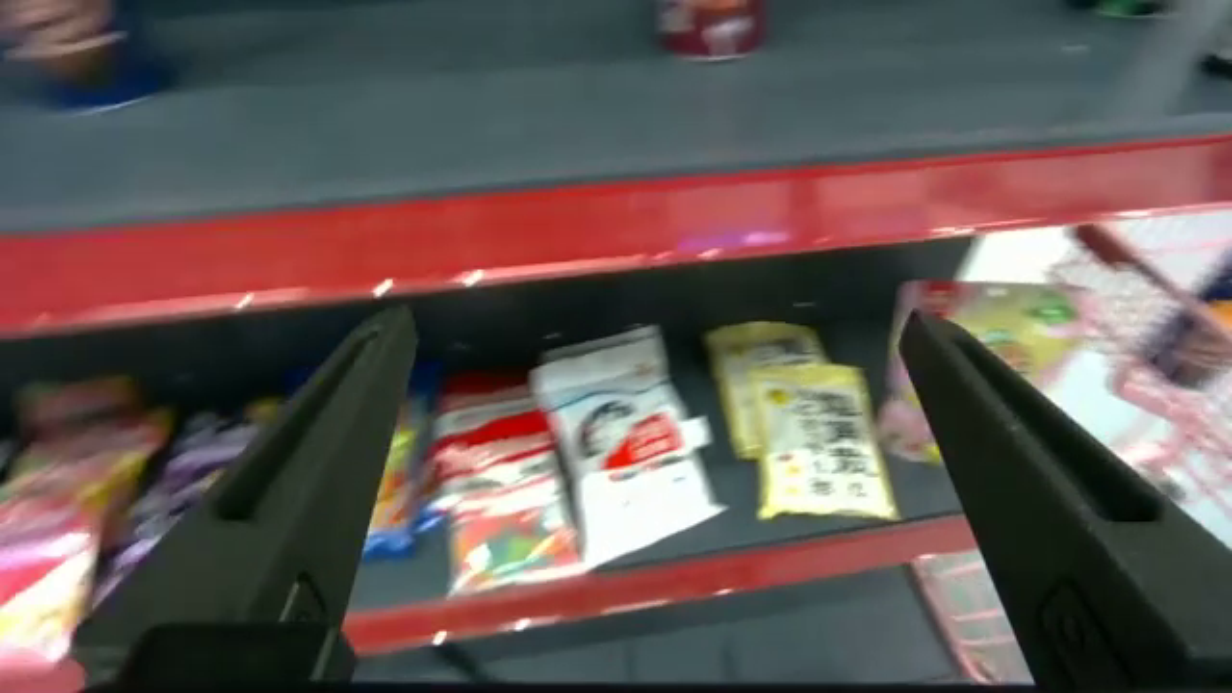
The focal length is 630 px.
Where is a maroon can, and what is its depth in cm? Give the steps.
Location: (713, 29)
Endpoints: (659, 30), (763, 30)
Apparent size = 763 - 659 = 104 px
True size ≈ 6.5 cm
Distance from the camera = focal length * true size / apparent size = 630 * 6.5 / 104 = 39.4 cm
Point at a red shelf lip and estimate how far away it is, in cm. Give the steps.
Location: (164, 270)
Endpoints: (610, 183), (619, 269)
Apparent size = sqrt((619 - 610)^2 + (269 - 183)^2) = 86 px
True size ≈ 4.0 cm
Distance from the camera = focal length * true size / apparent size = 630 * 4.0 / 86 = 29.3 cm
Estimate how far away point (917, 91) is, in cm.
35.2
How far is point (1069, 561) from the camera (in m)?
0.079
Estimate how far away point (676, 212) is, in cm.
29.8
